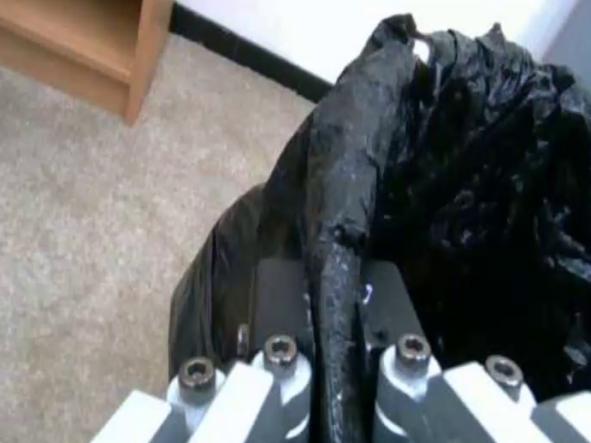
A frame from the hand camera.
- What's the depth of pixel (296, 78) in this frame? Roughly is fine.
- Maybe 100 cm.
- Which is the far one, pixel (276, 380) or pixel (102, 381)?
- Pixel (102, 381).
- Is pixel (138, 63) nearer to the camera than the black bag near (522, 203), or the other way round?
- I'd say the black bag near (522, 203).
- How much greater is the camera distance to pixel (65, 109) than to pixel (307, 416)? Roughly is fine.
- Pixel (65, 109) sits 56 cm further back.
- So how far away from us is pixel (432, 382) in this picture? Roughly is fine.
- 8 cm from the camera.
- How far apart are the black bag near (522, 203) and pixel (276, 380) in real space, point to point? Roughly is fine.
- Around 18 cm, point to point.
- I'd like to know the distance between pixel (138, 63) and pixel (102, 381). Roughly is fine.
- About 38 cm apart.
